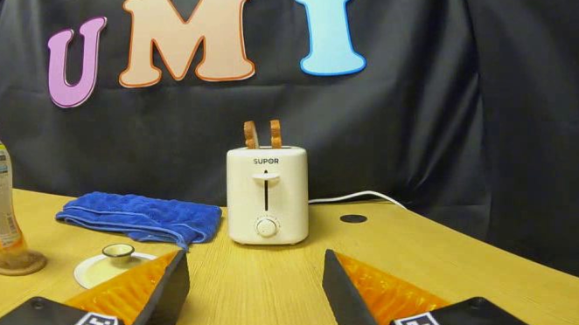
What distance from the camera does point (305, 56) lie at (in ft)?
2.198

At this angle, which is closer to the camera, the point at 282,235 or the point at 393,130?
the point at 282,235

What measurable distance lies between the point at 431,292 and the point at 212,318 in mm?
229

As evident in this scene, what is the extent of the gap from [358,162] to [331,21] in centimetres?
43.5

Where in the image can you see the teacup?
(115, 257)

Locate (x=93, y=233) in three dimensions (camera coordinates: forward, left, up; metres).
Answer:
(0.399, 0.346, -0.158)

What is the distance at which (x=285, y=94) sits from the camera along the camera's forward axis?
2.260ft

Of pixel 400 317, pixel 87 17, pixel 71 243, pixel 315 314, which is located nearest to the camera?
pixel 400 317

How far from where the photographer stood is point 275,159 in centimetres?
40.1

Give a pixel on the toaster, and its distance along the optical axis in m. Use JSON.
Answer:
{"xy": [267, 194], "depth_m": 0.404}

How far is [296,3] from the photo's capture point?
2.136 feet

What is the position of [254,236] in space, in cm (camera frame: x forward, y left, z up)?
(41.4, 5.2, -13.0)

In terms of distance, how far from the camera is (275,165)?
0.401 m

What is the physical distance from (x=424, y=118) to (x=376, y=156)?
0.176 m

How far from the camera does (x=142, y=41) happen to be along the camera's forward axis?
617 millimetres

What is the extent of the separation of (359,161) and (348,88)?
0.210 meters

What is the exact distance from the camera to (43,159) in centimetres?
67.1

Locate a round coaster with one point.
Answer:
[17,265]

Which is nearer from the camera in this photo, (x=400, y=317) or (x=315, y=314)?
(x=400, y=317)

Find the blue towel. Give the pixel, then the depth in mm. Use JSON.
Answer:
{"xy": [139, 217], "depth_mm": 439}

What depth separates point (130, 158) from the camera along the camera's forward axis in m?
0.696
